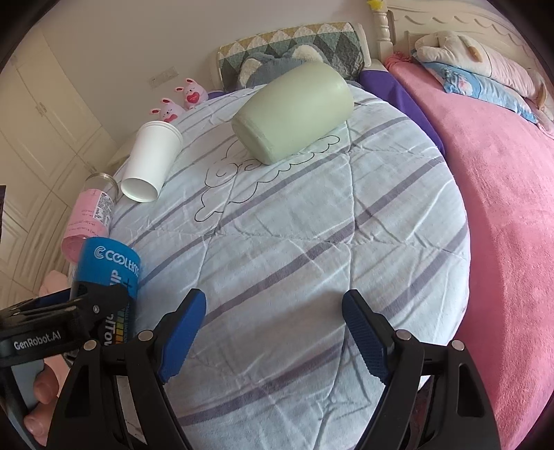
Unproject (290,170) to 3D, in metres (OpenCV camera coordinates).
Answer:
(0.016, -0.059, 0.182)

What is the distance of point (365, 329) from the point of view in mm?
81

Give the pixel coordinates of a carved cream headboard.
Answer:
[461,16]

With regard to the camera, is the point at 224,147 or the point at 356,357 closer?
the point at 356,357

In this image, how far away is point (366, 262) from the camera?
12.0 cm

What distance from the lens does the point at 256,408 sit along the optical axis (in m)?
0.09

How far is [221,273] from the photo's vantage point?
0.483ft

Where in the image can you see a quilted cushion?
[293,45]

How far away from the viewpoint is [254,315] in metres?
0.12

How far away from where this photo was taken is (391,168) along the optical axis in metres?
0.15

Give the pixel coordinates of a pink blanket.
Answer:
(502,207)

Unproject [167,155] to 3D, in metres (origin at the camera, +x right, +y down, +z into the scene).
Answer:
(-0.130, -0.102, 0.229)

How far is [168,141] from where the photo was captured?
226 mm

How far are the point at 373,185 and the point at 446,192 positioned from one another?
0.217ft

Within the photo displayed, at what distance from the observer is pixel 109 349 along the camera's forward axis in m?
0.06

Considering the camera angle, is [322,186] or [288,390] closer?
[288,390]

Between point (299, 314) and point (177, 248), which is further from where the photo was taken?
point (177, 248)

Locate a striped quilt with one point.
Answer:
[311,242]

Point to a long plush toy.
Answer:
[461,51]

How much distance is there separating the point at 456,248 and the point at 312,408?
136mm

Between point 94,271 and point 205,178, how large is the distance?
147 millimetres

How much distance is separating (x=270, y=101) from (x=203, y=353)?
0.651ft
